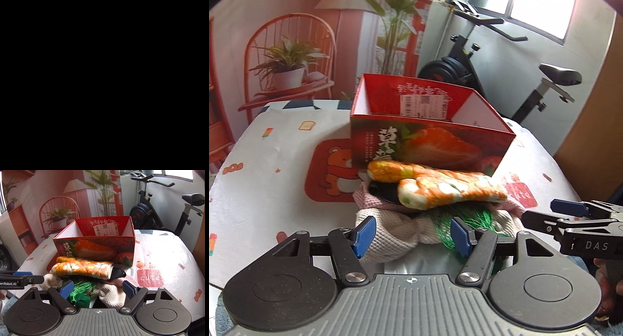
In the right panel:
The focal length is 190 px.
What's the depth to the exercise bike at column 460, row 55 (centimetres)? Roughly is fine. Looks like 105 centimetres.
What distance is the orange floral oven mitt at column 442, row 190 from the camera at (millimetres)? Close to 232 millimetres.
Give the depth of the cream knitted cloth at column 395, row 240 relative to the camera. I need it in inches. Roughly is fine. Around 8 inches.
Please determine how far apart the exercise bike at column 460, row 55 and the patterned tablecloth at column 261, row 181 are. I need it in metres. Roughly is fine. About 1.24 metres.
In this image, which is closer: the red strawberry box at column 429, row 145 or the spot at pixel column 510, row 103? The red strawberry box at column 429, row 145 is closer.
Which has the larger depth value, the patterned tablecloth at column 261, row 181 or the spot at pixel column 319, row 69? The spot at pixel column 319, row 69, by depth.
